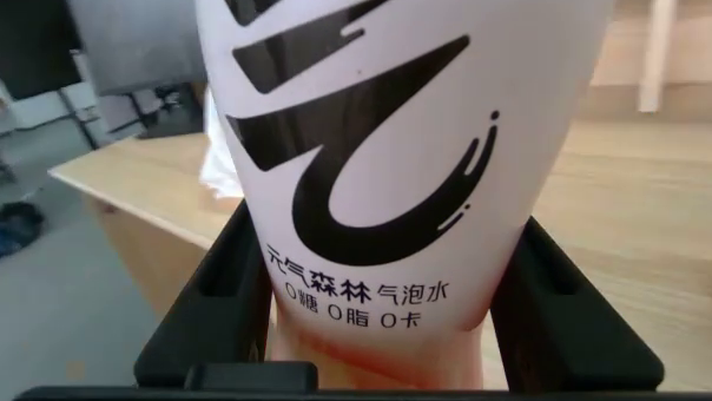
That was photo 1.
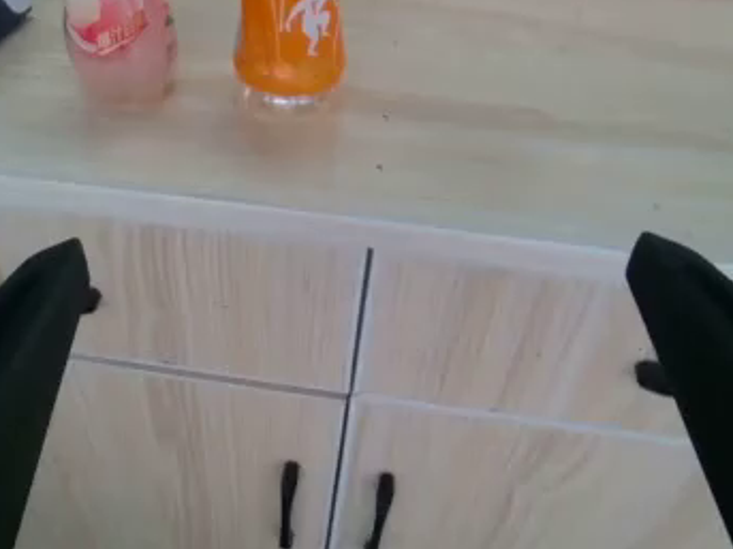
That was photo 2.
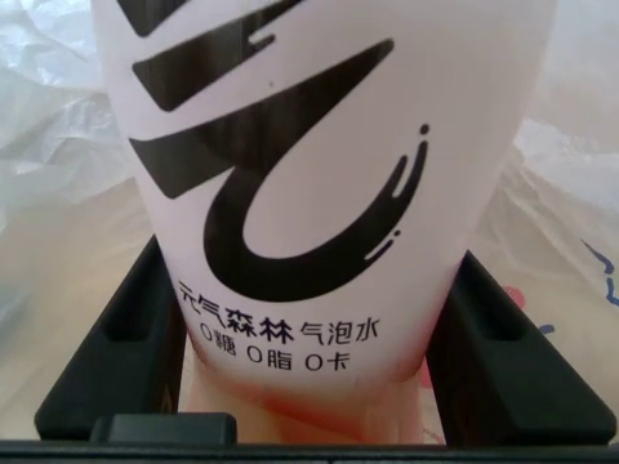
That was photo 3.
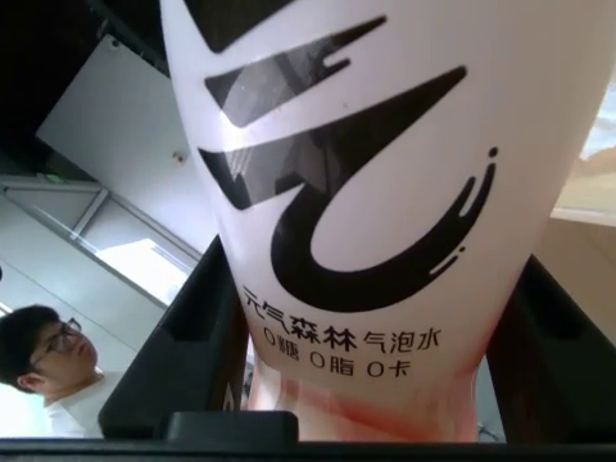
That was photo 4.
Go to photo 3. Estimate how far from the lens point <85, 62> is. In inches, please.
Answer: Approx. 5.1 in.
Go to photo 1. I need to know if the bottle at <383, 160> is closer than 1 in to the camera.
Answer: No.
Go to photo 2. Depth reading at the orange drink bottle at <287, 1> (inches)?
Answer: Approx. 14.9 in.
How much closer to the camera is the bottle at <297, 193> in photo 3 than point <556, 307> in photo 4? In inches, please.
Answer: 1.0 in.
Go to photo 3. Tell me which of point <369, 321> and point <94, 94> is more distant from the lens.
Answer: Point <94, 94>.
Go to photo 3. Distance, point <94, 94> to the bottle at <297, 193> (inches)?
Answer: Approx. 4.5 in.
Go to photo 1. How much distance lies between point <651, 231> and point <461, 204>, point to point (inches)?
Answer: Approx. 12.0 in.
